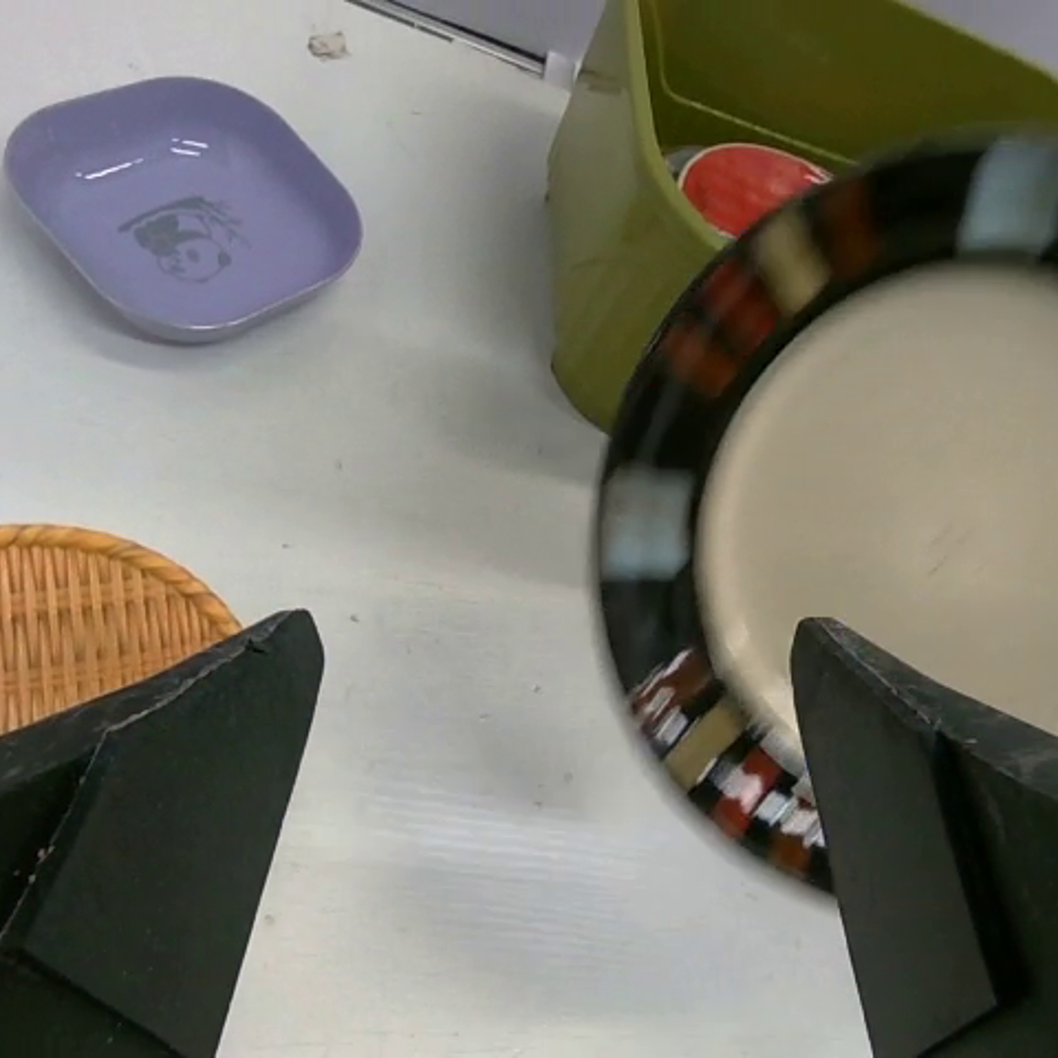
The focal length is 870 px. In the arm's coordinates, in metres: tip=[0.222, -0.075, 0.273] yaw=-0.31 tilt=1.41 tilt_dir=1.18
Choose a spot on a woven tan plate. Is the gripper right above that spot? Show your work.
Woven tan plate: pixel (23, 622)
Where the gripper would land: (302, 852)
Error right in the image ≈ -0.122 m
Error up in the image ≈ 0.074 m
Image right, in the arm's axes = (cos(yaw), sin(yaw)) = (cos(-0.31), sin(-0.31)) = (0.952, -0.305)
Image up, in the arm's axes = (-sin(yaw), cos(yaw)) = (0.305, 0.952)
Move = error right * image right + error up * image up = -0.122 * (0.952, -0.305) + 0.074 * (0.305, 0.952) = (-0.094, 0.108) m
Goal = tip + move = (0.222, -0.075) + (-0.094, 0.108) = (0.128, 0.033) m
Distance to move = sqrt((-0.094)^2 + 0.108^2) = 0.143 m
Lined up (within 0.02 m)? 0.143 >= 0.02, so no
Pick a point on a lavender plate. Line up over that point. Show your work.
Lavender plate: pixel (175, 188)
Where the gripper would land: (302, 852)
Error right in the image ≈ -0.120 m
Error up in the image ≈ 0.327 m
Image right, in the arm's axes = (cos(yaw), sin(yaw)) = (cos(-0.31), sin(-0.31)) = (0.952, -0.305)
Image up, in the arm's axes = (-sin(yaw), cos(yaw)) = (0.305, 0.952)
Move = error right * image right + error up * image up = -0.120 * (0.952, -0.305) + 0.327 * (0.305, 0.952) = (-0.015, 0.348) m
Goal = tip + move = (0.222, -0.075) + (-0.015, 0.348) = (0.207, 0.273) m
Distance to move = sqrt((-0.015)^2 + 0.348^2) = 0.348 m
Lined up before moving (within 0.02 m)? 0.348 >= 0.02, so no
